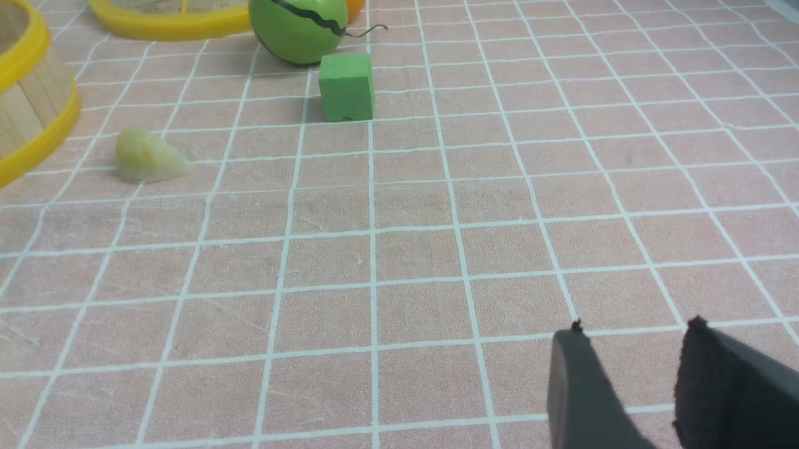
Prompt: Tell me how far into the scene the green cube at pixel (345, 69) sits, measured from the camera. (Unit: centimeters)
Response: 39.1 cm

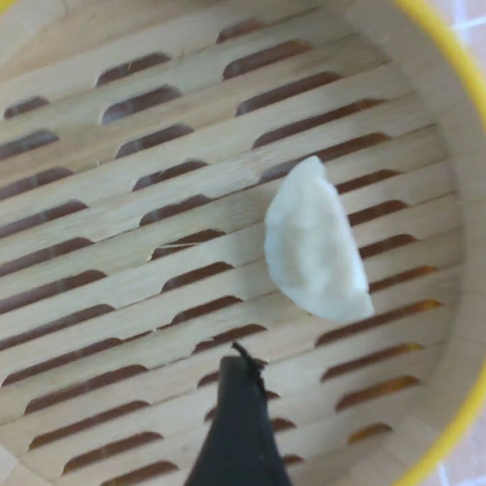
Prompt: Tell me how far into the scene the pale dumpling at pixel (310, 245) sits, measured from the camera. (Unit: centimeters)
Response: 21.7 cm

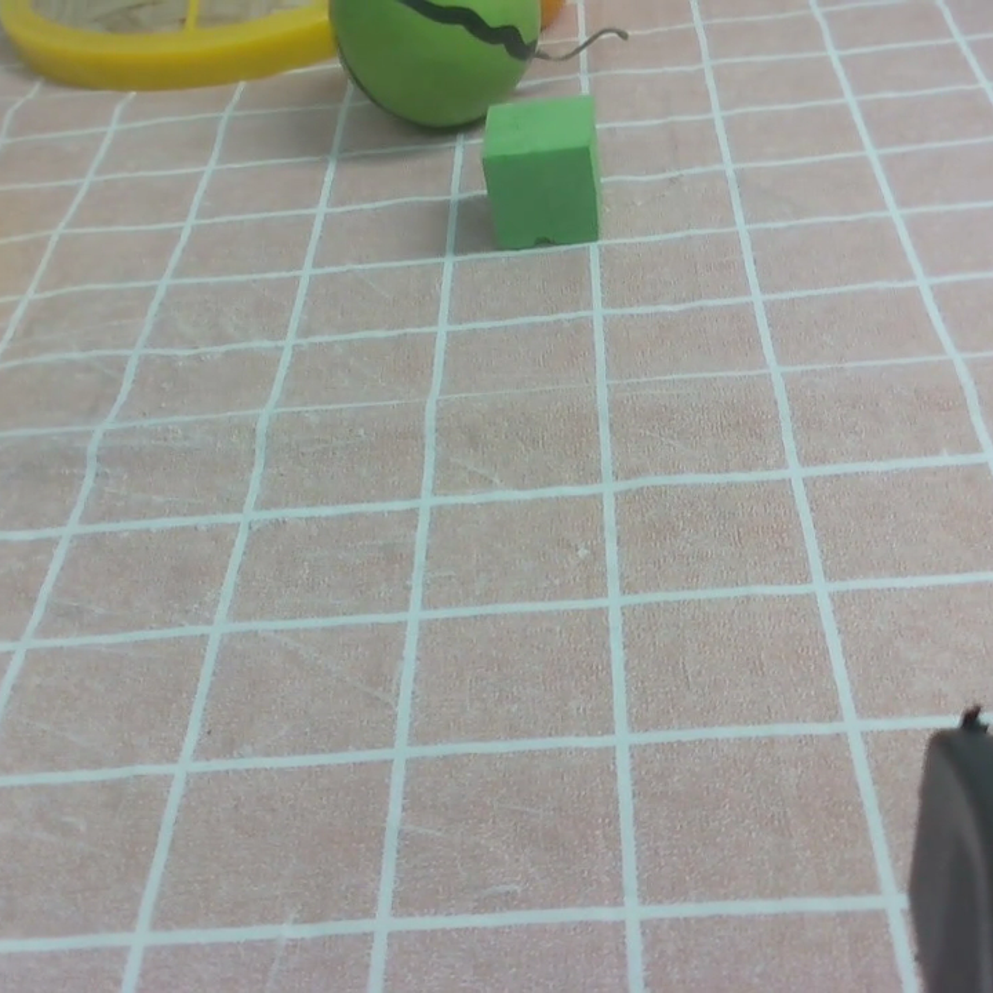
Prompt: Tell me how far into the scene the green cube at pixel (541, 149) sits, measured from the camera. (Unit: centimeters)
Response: 38.8 cm

